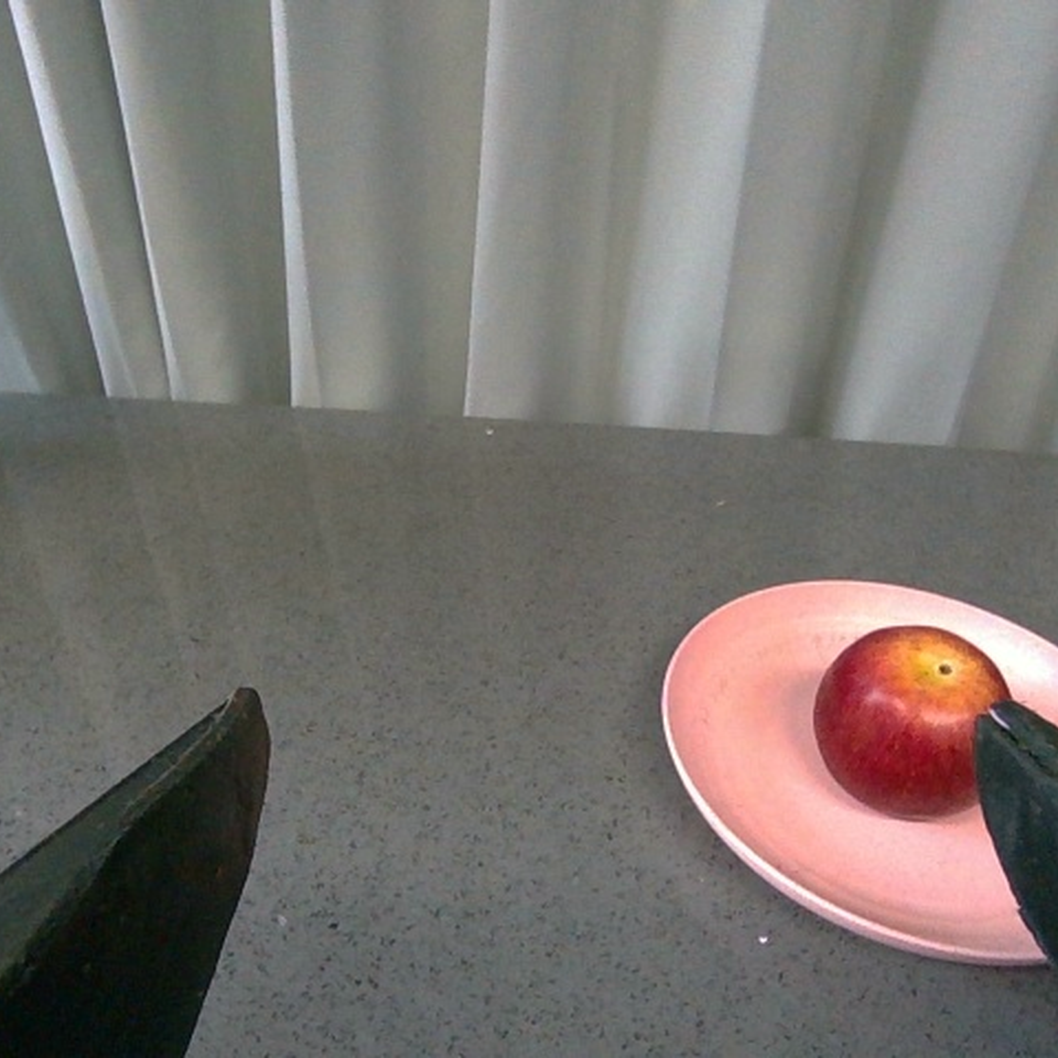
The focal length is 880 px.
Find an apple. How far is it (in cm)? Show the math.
Position in the image: (902, 695)
Edge pixels: (876, 807), (935, 629)
Apparent size = √((935 − 876)² + (807 − 629)²) = 188 px
Actual size ≈ 7.9 cm
Depth = focal length × actual size ÷ apparent size = 880 × 7.9 ÷ 188 = 37.0 cm
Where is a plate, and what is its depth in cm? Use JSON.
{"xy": [821, 860], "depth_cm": 36.6}
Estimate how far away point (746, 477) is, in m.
0.667
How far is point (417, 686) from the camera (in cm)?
46.2
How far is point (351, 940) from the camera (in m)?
0.336
